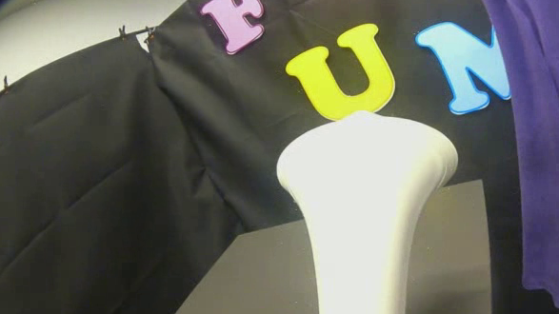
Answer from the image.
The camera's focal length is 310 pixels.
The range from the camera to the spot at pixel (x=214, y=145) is 110.5 centimetres.
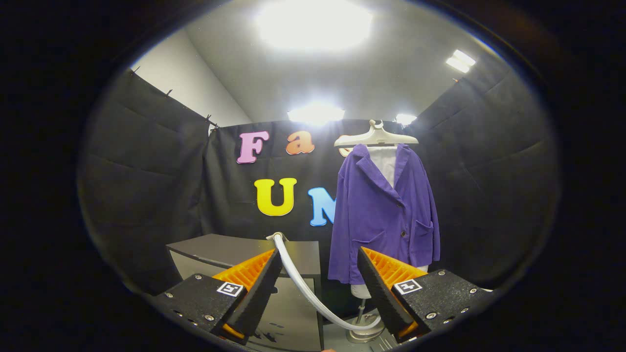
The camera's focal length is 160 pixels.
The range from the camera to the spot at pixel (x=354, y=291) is 44.3 centimetres.
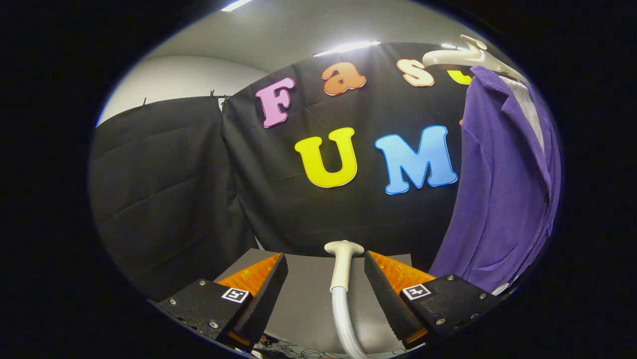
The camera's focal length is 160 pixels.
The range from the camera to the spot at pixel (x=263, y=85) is 73.4 centimetres.
